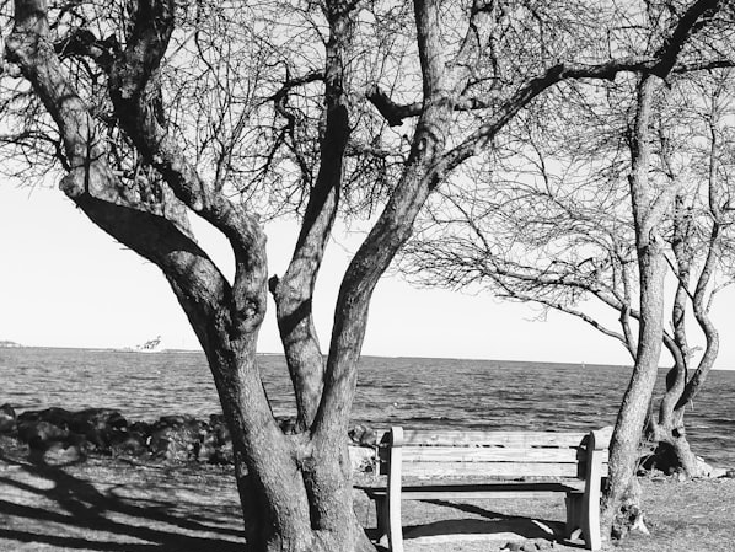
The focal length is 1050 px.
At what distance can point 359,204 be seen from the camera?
12098mm

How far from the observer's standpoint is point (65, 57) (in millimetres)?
9781

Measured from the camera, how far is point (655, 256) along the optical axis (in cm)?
1126

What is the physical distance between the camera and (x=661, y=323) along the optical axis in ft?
36.5

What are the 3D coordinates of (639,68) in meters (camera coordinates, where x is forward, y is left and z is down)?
(9.19, -2.43, -1.85)

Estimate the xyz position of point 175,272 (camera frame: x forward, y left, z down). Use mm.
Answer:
(8991, 1614, -37)

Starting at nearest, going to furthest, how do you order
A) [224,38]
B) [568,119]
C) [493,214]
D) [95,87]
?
[224,38]
[95,87]
[568,119]
[493,214]

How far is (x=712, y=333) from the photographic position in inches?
726

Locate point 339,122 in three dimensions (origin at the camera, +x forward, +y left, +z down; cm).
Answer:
(995, 26, -146)

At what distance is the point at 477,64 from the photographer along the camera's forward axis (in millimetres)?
9996

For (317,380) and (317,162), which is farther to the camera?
(317,162)

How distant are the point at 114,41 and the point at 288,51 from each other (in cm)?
155

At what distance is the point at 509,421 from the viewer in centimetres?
4348

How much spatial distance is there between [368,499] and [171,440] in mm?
4205

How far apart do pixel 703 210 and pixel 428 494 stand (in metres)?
7.83

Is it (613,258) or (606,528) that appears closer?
(606,528)

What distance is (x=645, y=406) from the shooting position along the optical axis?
11.3 meters

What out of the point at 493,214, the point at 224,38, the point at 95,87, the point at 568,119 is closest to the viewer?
the point at 224,38

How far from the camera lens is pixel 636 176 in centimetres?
1151

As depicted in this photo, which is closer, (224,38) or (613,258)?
(224,38)

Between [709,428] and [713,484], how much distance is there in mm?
27547

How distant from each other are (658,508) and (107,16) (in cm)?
897

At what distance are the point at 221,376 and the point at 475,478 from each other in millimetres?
11739
